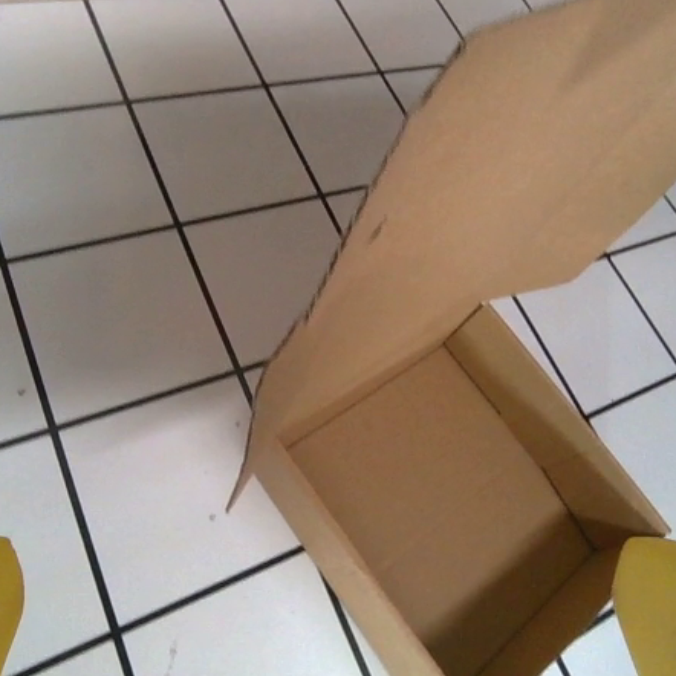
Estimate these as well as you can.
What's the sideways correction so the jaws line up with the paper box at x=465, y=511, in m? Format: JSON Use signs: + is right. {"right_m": 0.085}
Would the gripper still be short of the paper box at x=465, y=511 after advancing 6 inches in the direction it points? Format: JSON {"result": true}
